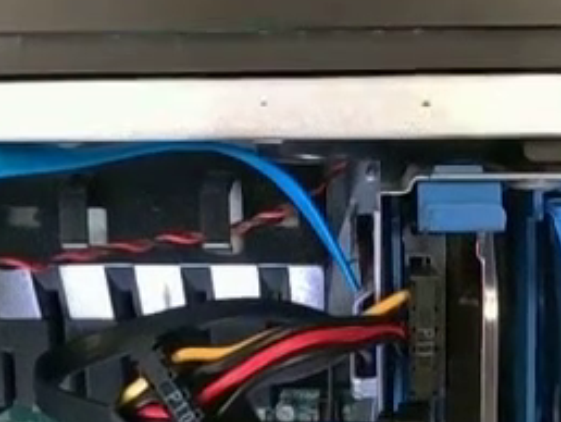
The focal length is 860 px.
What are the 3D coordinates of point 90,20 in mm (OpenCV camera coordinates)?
(-33, -33, 152)

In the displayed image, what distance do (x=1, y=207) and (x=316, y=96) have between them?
0.386 feet

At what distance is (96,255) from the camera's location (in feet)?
0.713

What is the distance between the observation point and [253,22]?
0.149 meters

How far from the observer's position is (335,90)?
0.149m

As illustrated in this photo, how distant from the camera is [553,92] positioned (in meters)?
0.145

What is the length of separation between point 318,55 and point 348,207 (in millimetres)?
75

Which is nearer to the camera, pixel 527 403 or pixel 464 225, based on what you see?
pixel 464 225

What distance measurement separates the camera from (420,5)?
145 millimetres

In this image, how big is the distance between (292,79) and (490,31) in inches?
1.39

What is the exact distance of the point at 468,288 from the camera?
0.560 ft

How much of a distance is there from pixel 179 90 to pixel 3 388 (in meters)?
0.133

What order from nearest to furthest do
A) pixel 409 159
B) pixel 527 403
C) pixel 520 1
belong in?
pixel 520 1
pixel 409 159
pixel 527 403

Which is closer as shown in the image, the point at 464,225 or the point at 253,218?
the point at 464,225

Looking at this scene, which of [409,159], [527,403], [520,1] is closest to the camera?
[520,1]

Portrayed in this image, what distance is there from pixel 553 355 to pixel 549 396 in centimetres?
1.2

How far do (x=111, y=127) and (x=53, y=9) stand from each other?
0.074 ft

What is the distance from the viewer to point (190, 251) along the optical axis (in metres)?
0.224

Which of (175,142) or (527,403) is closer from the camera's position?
(175,142)

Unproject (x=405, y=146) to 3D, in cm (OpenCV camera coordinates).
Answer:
(2.6, -1.3, 17.4)

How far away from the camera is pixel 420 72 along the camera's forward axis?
5.90 inches

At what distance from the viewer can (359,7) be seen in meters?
0.146

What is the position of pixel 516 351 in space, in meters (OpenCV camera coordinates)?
(0.057, 0.034, 0.203)
